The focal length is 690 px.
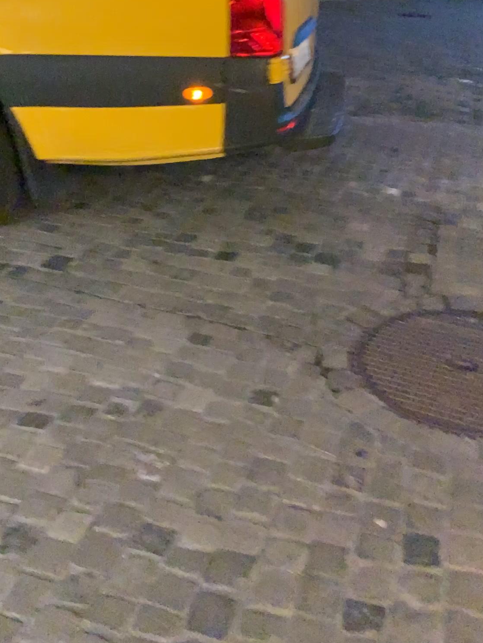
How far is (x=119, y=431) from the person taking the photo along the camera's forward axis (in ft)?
6.52

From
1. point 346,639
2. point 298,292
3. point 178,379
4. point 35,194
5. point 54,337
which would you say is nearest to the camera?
point 346,639

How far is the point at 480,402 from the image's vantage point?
212cm

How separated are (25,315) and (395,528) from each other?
1.56 m

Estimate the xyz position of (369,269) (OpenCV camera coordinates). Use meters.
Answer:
(0.53, -0.22, 2.85)

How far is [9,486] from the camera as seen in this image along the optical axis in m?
1.79

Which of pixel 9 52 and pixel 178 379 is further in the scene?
pixel 9 52

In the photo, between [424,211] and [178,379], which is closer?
[178,379]

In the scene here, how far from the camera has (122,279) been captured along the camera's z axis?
281 centimetres

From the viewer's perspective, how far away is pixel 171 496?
69.6 inches

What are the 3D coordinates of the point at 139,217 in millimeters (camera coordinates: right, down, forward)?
(-494, -502, 3310)

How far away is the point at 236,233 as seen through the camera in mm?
3145

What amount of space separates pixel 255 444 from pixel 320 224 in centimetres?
155

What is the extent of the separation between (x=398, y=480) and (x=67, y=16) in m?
2.08

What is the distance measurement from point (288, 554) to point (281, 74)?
180 centimetres

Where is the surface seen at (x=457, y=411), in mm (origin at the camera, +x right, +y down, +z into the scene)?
(647, 271, 2076)

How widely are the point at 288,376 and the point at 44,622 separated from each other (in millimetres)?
1052

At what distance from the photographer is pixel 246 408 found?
2.09m

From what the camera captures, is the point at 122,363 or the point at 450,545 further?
the point at 122,363

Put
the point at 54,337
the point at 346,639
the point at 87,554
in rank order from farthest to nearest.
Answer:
the point at 54,337 → the point at 87,554 → the point at 346,639

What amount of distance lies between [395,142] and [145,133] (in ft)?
6.84

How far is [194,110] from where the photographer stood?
2.74 meters

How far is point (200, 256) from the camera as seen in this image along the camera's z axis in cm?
296
